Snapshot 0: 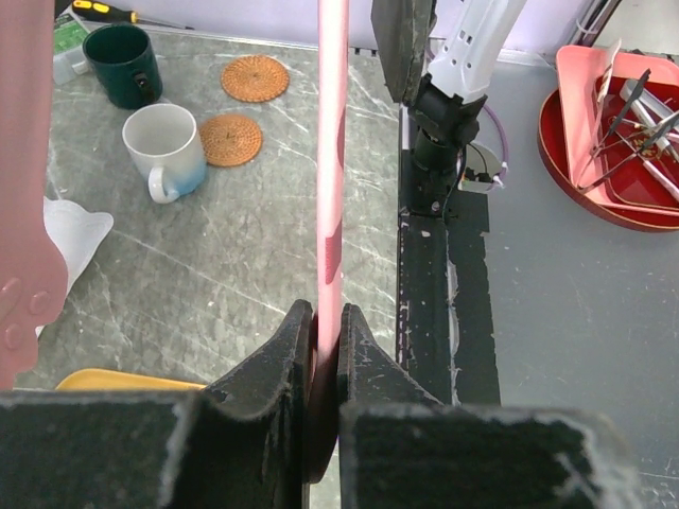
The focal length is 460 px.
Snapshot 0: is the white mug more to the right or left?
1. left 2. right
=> 1
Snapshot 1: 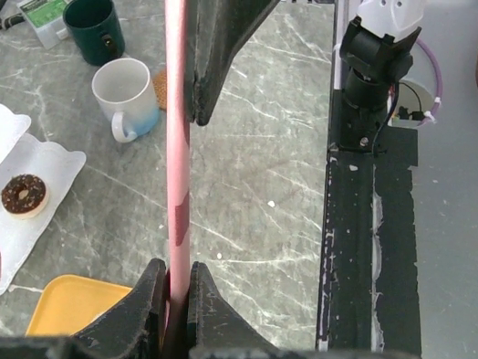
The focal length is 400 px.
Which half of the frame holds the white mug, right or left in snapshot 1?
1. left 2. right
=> 1
